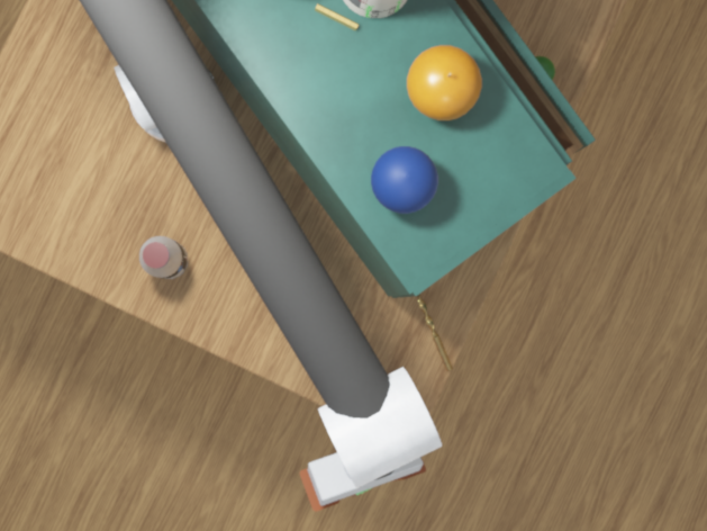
Operator: Say whether point 703,303 is located less than 1000 millimetres from the camera that shot this. Return a boolean.
Robot: False
Operator: Quick check: how far is the bottle at 163,258 from the ball at 404,179, in millimeters? Digits only.
Robot: 344
Operator: From where this photo was taken, how far away is the bottle at 163,258, in millimeters? Digits only.
Robot: 1276
